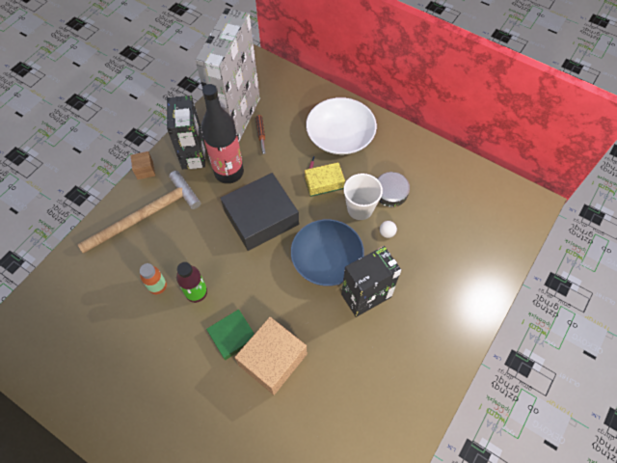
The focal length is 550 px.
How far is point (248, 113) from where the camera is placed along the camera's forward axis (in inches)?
56.92

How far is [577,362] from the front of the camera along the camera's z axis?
1948mm

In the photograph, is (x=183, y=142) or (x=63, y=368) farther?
(x=183, y=142)

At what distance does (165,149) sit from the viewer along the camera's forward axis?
142.9cm

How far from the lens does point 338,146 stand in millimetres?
1427

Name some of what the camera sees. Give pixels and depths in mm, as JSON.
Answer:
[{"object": "sponge", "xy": [324, 179], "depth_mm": 1338}, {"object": "box", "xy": [185, 131], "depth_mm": 1269}, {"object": "bottle", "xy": [221, 139], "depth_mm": 1219}]

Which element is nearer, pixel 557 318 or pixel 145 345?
pixel 145 345

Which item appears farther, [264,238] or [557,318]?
[557,318]

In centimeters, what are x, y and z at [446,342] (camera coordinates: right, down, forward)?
(30.0, 24.1, 118.8)

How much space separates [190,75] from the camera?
258.1 centimetres

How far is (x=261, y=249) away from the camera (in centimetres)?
129.5

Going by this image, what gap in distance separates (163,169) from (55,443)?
67.5 centimetres

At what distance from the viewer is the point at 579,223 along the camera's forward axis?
2206 millimetres

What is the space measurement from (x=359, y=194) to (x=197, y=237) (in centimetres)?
40.5

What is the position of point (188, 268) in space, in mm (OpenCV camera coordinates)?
(-247, 76, 1127)

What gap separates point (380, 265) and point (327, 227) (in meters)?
0.228

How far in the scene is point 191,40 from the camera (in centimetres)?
268.8

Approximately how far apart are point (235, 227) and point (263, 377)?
0.367 metres
